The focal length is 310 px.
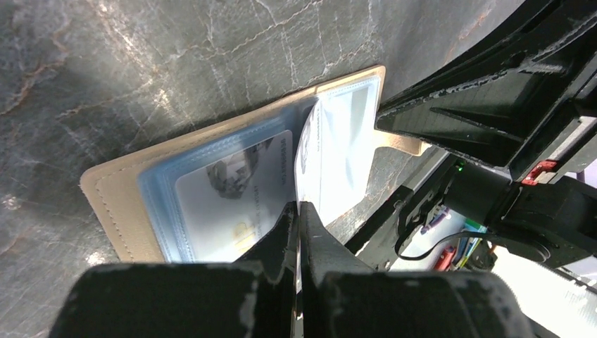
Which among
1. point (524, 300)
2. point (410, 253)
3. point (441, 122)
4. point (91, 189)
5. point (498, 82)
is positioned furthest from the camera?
point (524, 300)

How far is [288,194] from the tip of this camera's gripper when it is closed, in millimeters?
25

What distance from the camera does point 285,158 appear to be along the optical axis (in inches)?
6.18

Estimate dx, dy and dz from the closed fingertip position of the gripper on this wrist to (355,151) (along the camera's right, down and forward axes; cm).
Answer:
(3.6, -3.0, 4.8)

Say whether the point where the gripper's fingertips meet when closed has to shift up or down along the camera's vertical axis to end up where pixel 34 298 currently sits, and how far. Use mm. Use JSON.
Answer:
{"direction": "down", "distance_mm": 24}

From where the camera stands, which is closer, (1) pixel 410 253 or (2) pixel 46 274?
(2) pixel 46 274

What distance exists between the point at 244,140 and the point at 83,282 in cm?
10.2

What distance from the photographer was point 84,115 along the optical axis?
0.09m

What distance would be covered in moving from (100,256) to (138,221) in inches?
0.69

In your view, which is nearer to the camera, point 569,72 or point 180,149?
point 180,149

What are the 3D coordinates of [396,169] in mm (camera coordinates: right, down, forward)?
(81, -1, 269)

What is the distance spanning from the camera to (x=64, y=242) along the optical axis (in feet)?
0.32

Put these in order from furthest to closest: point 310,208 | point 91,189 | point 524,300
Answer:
point 524,300 > point 310,208 > point 91,189

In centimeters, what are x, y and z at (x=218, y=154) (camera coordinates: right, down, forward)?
(-3.5, -0.7, 12.5)

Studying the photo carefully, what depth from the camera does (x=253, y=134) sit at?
134mm

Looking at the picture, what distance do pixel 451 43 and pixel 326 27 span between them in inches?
5.85

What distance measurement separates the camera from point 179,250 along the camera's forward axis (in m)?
0.13

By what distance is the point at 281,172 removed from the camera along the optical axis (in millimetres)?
159

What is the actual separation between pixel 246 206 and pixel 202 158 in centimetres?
4.1

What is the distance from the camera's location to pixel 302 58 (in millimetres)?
134

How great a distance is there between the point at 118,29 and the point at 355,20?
10.5cm

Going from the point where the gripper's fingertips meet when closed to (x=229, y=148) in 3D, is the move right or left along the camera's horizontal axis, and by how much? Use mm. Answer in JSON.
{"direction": "left", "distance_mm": 29}

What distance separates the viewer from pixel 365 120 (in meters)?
0.19

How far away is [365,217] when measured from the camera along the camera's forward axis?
0.880ft

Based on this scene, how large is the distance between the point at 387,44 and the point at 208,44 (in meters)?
0.11

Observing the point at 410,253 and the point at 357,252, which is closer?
the point at 357,252

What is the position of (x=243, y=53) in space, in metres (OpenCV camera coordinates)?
(-0.022, -0.043, 0.113)
